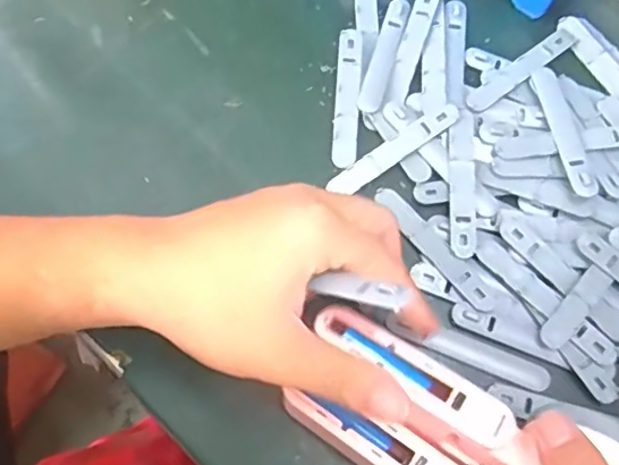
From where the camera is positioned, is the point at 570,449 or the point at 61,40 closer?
the point at 570,449

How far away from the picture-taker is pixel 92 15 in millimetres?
431

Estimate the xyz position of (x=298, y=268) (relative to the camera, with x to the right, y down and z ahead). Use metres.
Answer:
(-0.005, 0.016, 0.279)

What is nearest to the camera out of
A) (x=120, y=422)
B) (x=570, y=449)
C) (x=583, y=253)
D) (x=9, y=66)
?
(x=570, y=449)

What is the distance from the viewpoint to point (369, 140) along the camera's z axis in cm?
39.8

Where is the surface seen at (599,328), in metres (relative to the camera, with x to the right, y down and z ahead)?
(0.163, 0.054, 0.357)

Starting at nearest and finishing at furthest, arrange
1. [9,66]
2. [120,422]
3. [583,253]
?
[583,253] → [9,66] → [120,422]

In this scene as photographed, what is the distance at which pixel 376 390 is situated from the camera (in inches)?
10.20

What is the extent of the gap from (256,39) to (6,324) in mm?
251

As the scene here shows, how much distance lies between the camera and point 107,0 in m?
0.436

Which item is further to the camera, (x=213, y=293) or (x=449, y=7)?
(x=449, y=7)

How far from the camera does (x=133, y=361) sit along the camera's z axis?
35.5 centimetres

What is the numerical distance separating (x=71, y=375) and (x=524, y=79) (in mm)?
934

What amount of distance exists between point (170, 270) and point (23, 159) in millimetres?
176

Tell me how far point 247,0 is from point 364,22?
0.274 feet

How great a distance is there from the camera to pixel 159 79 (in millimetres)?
415

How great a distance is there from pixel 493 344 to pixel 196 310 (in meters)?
0.179

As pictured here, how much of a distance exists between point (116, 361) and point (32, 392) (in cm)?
70.0

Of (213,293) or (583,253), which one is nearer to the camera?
(213,293)

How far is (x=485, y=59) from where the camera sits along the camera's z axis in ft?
1.386

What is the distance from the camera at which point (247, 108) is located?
16.31 inches

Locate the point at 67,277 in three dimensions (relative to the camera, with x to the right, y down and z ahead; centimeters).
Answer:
(-10.3, 1.9, 26.9)

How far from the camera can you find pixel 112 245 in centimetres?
28.2
